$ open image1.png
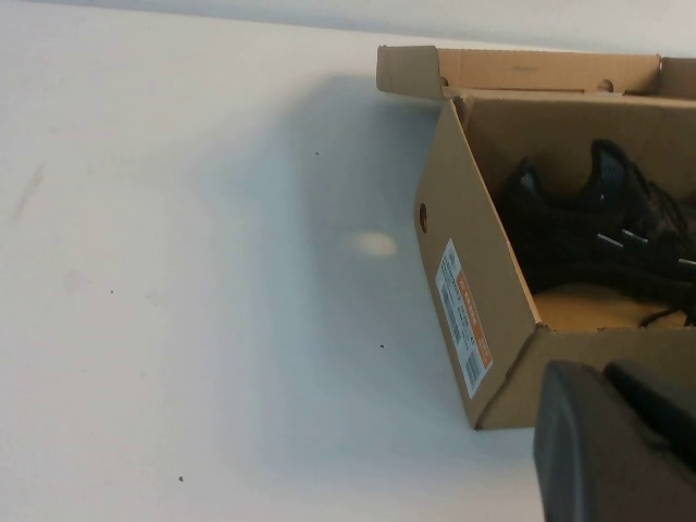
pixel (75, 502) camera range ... 38.9 centimeters
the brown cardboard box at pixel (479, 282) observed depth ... 43.2 centimeters
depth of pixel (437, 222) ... 50.8 centimeters
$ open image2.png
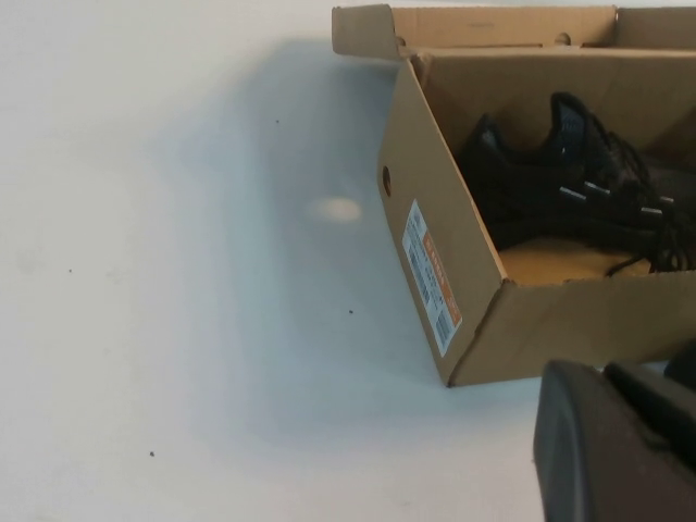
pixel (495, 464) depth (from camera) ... 42.8 centimeters
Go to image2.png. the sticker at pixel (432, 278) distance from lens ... 45.6 centimeters
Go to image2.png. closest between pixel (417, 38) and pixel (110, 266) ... pixel (110, 266)
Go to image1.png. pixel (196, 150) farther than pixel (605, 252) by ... 9.0 centimeters
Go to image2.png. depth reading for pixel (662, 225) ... 53.6 centimeters
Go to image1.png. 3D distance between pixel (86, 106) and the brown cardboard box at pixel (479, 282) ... 40.6 centimeters
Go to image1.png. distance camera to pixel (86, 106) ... 61.3 centimeters
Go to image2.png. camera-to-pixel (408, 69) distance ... 47.4 centimeters
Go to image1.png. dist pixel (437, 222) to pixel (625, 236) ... 14.2 centimeters
